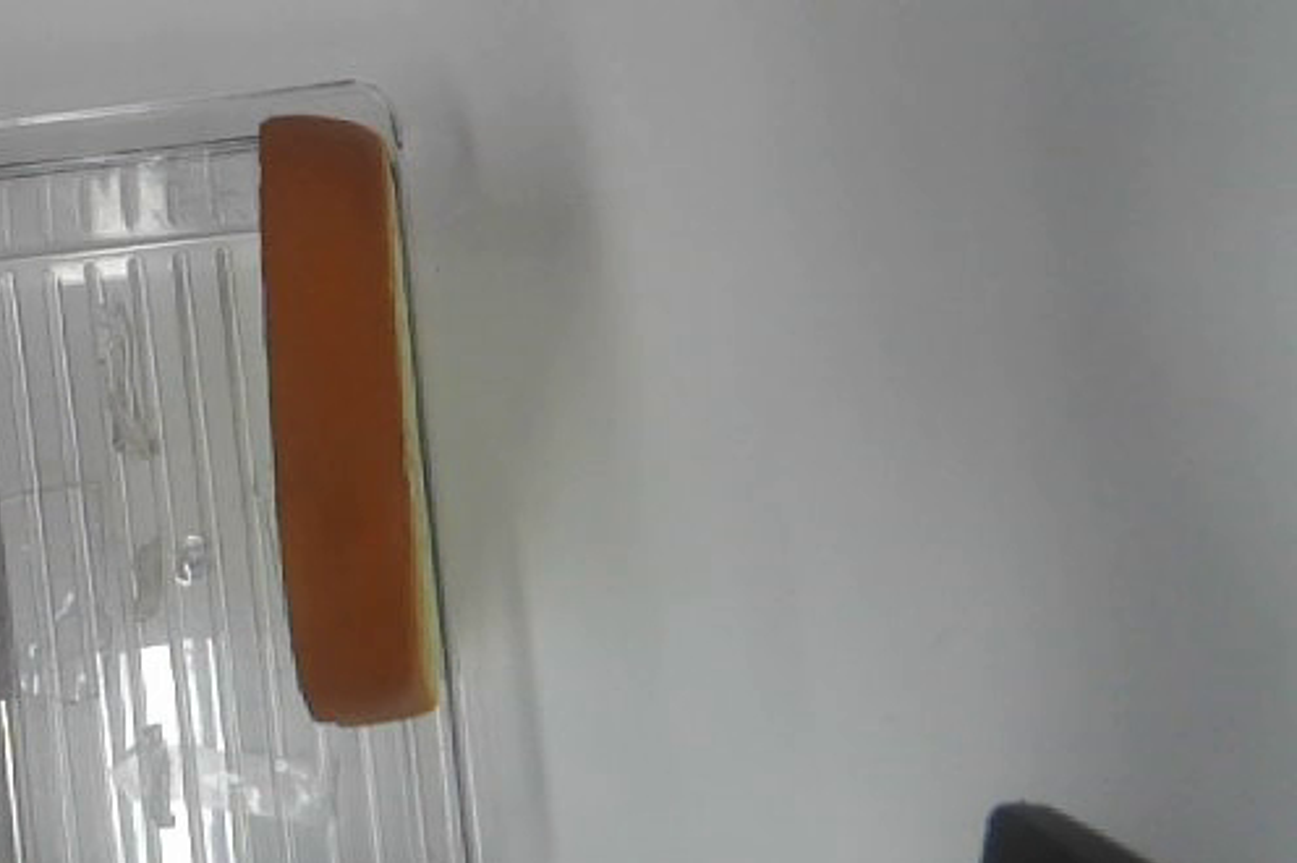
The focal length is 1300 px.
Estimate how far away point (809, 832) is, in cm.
32.2
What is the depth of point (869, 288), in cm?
32.2
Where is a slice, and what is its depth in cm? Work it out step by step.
Pixel: (341, 359)
Edge pixels: (313, 120), (373, 723)
Span in the image = √((373 − 313)² + (723 − 120)²) = 606 px
Physical span ≈ 9.8 cm
Depth = focal length × physical span ÷ span in the image = 1300 × 9.8 ÷ 606 = 21.0 cm
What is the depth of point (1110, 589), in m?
0.319
